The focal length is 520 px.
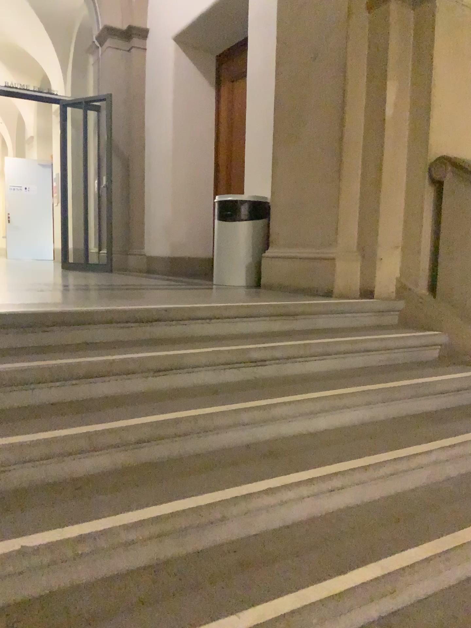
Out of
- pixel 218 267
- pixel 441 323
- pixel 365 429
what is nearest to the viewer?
pixel 365 429

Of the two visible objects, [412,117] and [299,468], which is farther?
[412,117]

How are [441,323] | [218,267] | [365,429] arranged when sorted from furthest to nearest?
[218,267] > [441,323] > [365,429]

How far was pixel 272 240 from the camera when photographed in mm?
3824

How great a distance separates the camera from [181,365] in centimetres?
218

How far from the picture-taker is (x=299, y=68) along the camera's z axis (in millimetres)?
3486

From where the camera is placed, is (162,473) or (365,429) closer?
(162,473)

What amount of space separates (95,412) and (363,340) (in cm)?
148

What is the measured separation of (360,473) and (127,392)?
88cm

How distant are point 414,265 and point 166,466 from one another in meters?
2.11

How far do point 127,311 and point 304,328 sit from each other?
92cm

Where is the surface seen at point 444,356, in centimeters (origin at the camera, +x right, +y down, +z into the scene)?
(113, 26, 281)

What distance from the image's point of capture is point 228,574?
1.43 metres

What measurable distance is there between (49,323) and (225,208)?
2366 millimetres

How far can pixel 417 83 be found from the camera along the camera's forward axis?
3084mm

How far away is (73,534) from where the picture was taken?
132 centimetres

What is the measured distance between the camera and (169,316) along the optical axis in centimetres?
246

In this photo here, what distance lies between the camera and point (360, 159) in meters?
3.22

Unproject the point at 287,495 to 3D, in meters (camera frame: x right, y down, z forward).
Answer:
(0.17, 0.61, 1.67)

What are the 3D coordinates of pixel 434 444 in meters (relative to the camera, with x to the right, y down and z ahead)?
(0.77, 0.52, 2.00)

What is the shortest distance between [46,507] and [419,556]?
108cm

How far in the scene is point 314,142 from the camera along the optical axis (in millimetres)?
3326

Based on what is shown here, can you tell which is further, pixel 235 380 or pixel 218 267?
pixel 218 267
